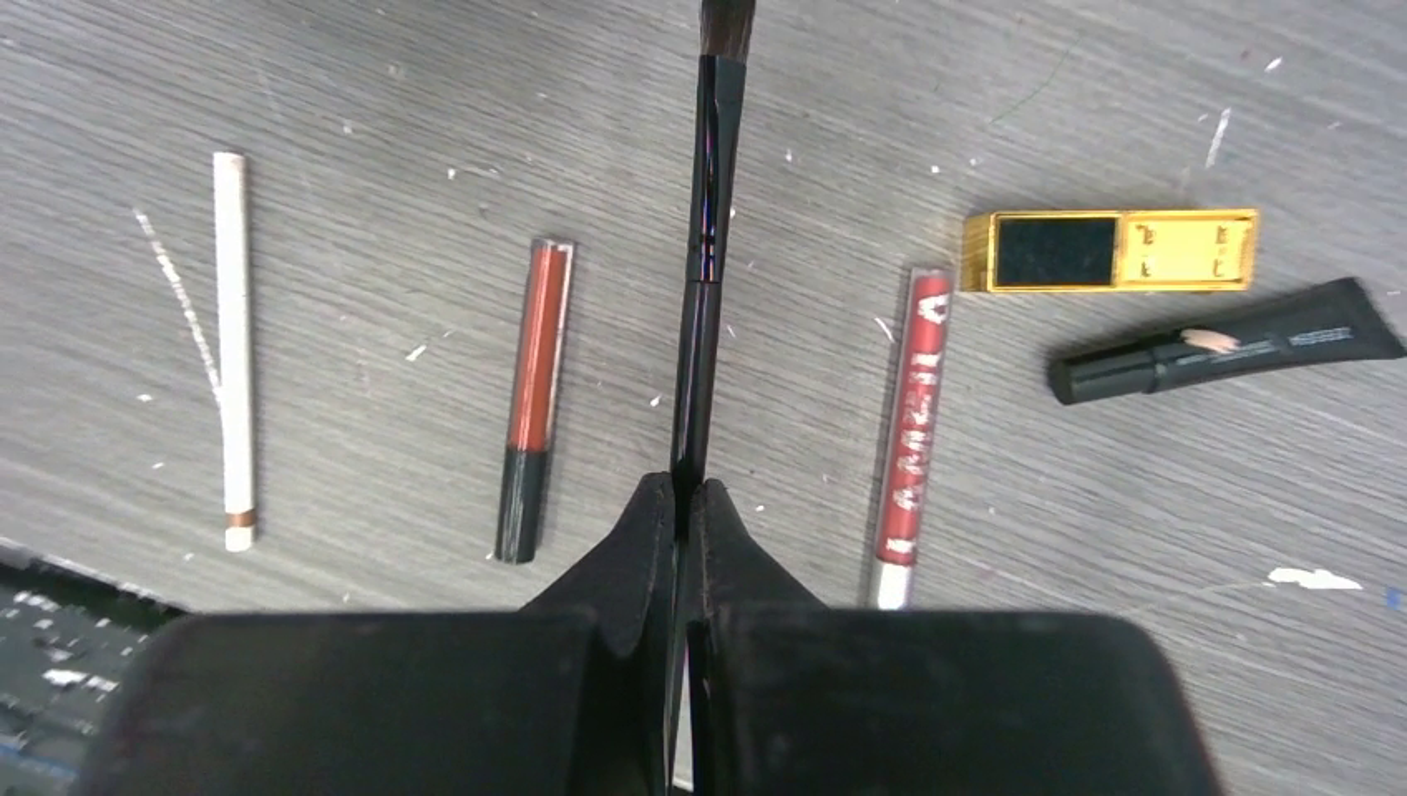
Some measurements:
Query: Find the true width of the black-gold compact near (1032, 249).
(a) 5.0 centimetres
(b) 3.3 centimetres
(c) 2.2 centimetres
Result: (c)
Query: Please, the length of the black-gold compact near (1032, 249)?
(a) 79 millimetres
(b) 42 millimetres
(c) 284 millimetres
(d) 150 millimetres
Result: (a)
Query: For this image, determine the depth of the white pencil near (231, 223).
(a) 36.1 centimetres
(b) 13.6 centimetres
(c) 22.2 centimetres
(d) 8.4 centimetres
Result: (c)
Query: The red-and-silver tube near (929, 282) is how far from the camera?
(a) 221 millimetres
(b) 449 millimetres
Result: (a)
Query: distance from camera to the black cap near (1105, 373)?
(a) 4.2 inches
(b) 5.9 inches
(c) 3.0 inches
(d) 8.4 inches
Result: (d)
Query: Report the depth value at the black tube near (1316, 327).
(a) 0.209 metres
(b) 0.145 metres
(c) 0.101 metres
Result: (a)
